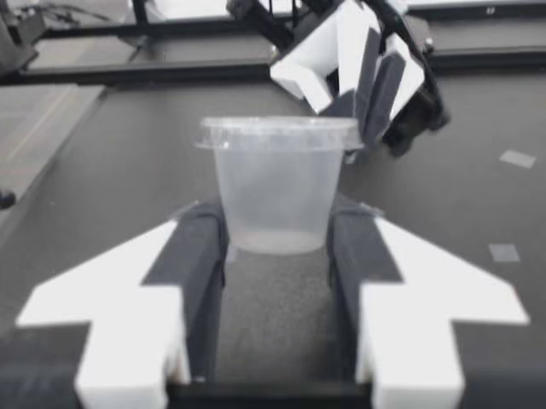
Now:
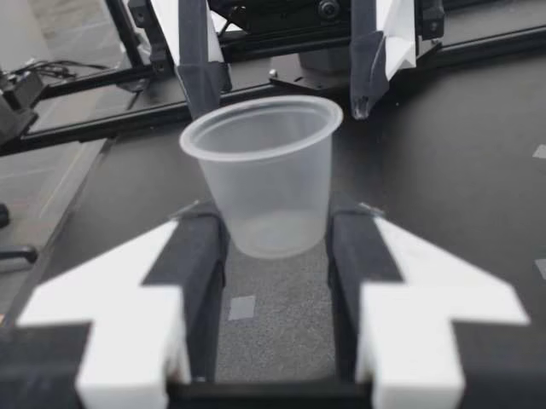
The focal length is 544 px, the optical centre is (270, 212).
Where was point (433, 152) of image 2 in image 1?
[413, 142]
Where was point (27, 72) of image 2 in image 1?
[32, 11]
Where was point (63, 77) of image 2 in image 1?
[65, 21]
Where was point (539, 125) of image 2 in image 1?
[510, 133]
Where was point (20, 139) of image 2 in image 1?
[19, 73]
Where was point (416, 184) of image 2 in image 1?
[394, 168]
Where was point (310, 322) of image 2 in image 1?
[284, 271]
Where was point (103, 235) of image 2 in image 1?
[96, 173]
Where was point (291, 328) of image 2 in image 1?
[266, 274]
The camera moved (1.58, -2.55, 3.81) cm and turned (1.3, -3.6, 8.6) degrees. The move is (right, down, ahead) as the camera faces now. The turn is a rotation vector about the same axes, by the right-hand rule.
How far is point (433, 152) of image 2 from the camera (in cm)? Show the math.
In image 1: (413, 142)
Lens distortion: small
With the camera's turn undone = (413, 142) rotated by (-1.3, 3.6, -8.6) degrees = (438, 130)
Disparity in y = 130 - 152 = -22 px
Pixels from centre = 130 - 212 = -82 px
Depth = (focal length * move down - pixels from centre * move ahead) / disparity = (544 * (-2.55) - (-82) * 3.81) / (-22) = (-1387.2 - (-312.42)) / (-22) = -1074.78 / (-22) = 48.9 cm
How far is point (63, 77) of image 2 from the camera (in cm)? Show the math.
In image 1: (65, 21)
Lens distortion: small
With the camera's turn undone = (65, 21) rotated by (-1.3, 3.6, -8.6) degrees = (80, 68)
Disparity in x = 80 - 63 = 17 px
Pixels from centre = 80 - 270 = -190 px
Depth = (focal length * move right - pixels from centre * move ahead) / disparity = (544 * 1.58 - (-190) * 3.81) / 17 = (859.52 - (-723.9)) / 17 = 1583.42 / 17 = 93.1 cm
